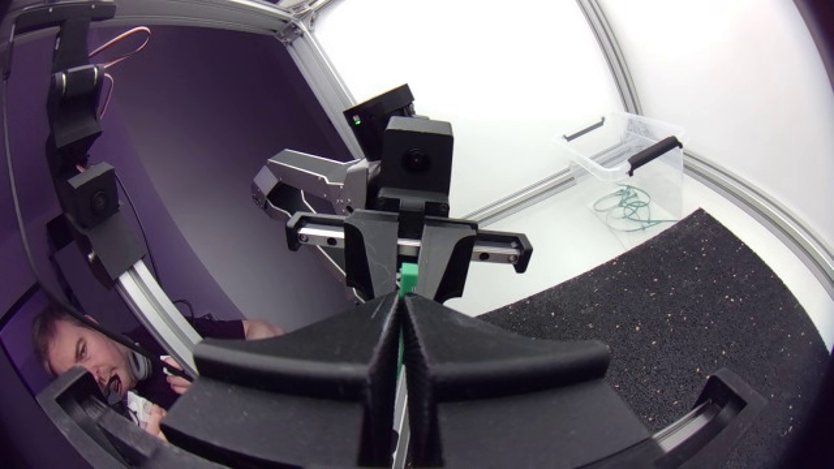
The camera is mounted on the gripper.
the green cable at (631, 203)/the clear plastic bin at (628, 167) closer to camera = The clear plastic bin.
